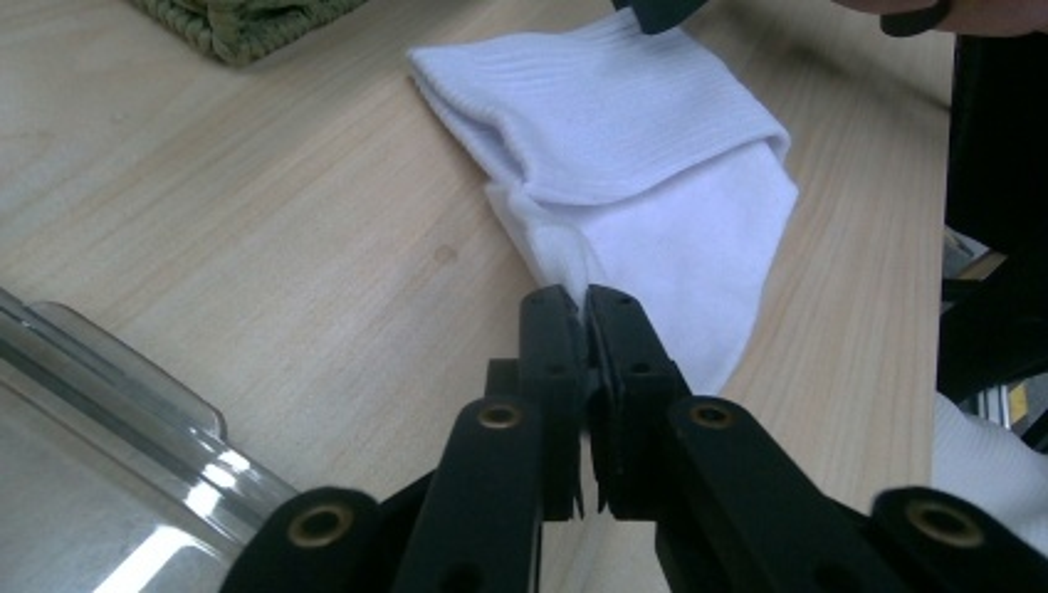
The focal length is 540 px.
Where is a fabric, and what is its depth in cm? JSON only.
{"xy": [616, 132], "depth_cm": 17.6}
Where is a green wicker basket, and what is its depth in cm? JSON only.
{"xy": [233, 30], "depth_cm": 13.7}
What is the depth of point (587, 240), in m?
0.139
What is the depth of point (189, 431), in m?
0.101
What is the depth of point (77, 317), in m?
0.103
